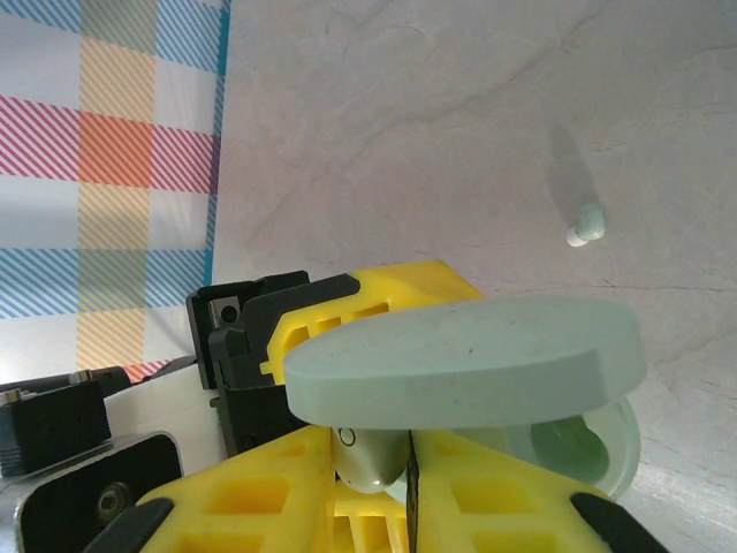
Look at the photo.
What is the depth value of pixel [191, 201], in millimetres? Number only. 674
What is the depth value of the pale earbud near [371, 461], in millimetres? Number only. 85
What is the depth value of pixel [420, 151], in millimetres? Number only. 366
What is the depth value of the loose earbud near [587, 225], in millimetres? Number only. 260
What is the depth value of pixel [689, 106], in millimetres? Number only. 232
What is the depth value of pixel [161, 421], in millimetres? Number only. 139
